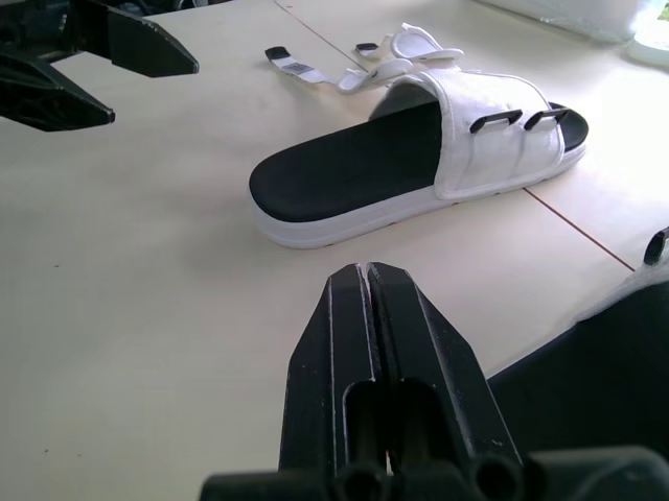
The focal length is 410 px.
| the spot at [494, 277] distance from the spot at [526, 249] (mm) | 34 |
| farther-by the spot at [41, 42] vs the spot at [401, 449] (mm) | 148 |
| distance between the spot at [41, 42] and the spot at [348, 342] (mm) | 243 |
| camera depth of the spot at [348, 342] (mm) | 67 |
